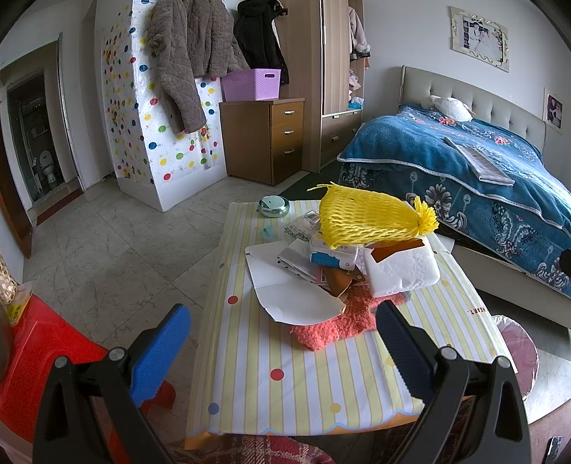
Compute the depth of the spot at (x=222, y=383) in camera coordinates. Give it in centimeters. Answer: 21.3 centimeters
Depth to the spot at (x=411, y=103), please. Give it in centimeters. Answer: 181.0 centimeters
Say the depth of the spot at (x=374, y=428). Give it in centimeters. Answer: 16.4 centimeters
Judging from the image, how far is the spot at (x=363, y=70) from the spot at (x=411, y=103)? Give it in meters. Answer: 0.620 meters
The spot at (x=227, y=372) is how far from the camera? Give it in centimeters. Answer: 22.4 centimeters
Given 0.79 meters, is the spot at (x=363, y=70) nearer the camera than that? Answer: nope
